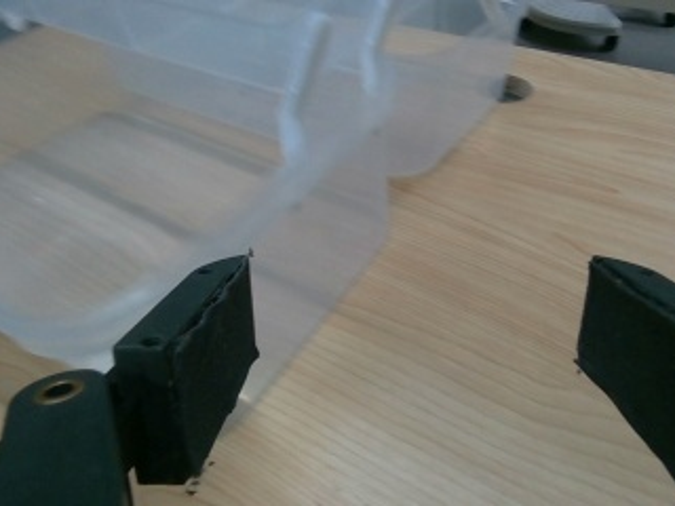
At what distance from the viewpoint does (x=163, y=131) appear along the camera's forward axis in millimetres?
385

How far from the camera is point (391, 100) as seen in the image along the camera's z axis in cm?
20.4

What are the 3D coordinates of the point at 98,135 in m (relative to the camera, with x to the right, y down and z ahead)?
(-0.196, -0.097, 0.393)

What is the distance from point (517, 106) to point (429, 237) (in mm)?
165

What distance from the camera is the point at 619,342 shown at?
81mm

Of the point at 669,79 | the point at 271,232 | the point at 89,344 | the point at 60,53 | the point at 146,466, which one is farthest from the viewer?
the point at 60,53

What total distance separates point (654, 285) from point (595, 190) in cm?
23.7

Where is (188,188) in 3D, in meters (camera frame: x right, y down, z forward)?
(-0.103, -0.045, 0.329)

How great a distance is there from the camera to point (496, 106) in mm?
360

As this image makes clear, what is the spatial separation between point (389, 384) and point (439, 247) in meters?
0.091

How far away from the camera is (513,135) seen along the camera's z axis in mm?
330

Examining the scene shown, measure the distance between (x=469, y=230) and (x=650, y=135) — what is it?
17.0 centimetres

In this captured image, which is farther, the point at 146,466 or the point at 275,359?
the point at 275,359

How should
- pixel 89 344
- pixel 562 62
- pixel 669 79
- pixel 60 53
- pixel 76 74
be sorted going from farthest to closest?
pixel 60 53 → pixel 76 74 → pixel 562 62 → pixel 669 79 → pixel 89 344

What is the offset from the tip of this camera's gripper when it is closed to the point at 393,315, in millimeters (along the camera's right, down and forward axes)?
(11, 24, 126)

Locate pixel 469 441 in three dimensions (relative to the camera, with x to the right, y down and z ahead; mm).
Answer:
(56, 80, 189)

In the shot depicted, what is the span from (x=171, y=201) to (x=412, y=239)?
166 millimetres

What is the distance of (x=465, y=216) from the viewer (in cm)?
27.9

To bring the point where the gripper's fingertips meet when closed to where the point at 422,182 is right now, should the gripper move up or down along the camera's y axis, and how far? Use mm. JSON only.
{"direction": "up", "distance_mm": 56}

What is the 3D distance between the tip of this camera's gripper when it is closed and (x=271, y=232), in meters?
0.086

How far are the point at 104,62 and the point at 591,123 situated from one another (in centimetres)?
47.2

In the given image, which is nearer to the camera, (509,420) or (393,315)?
(509,420)

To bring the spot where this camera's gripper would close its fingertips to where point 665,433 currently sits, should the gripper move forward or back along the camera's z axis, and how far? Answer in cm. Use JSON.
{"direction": "back", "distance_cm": 4.2}

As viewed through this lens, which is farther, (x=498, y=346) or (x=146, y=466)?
(x=498, y=346)

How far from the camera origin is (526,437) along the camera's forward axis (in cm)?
18.6

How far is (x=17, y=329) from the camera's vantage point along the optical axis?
13.4 cm

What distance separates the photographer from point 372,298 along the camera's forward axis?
246 mm
